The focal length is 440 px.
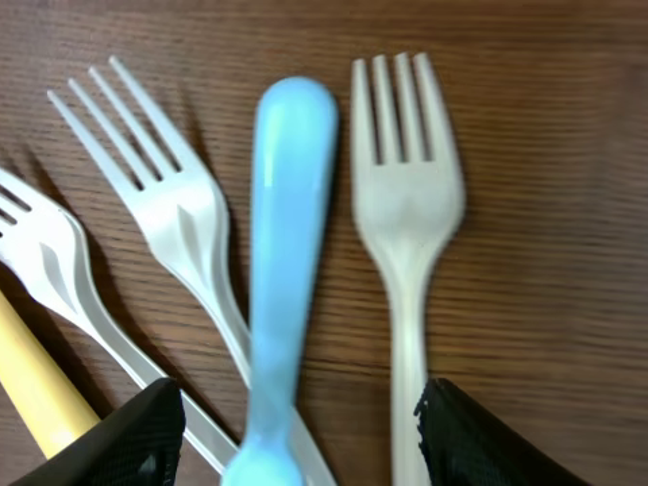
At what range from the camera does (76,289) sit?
0.128 meters

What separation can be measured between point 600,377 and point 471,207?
0.216 feet

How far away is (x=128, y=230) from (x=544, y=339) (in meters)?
0.131

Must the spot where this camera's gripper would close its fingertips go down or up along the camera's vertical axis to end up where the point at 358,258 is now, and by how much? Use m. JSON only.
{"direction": "up", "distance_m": 0.029}

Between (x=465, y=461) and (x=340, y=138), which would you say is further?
(x=340, y=138)

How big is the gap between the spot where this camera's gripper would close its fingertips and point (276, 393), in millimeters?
38

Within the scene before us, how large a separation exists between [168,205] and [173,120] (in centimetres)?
2.5

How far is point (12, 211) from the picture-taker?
5.07 inches

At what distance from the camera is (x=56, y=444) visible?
131mm

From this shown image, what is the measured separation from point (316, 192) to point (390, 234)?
0.024 metres

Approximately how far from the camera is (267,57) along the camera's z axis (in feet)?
0.410

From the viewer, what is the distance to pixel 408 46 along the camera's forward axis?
124mm

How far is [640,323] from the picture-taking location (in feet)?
0.435

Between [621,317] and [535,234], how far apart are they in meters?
0.037

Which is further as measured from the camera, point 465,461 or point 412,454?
point 412,454

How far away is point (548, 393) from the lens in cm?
13.6

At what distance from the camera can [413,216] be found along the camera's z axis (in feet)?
0.405

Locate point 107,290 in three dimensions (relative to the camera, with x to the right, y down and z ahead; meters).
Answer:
(-0.068, 0.015, 0.135)

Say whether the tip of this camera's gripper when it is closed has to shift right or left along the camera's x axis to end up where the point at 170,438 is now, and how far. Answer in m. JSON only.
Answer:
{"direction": "left", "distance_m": 0.026}

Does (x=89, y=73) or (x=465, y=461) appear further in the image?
(x=89, y=73)

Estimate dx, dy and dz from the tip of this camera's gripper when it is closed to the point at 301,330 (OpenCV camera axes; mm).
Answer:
(-2, -8, 36)

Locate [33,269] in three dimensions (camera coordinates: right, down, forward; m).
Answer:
(-0.089, 0.008, 0.129)

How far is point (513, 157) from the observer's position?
127mm

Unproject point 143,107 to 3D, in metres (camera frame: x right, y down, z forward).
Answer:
(-0.053, -0.040, 0.127)

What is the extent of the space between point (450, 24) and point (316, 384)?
112 millimetres
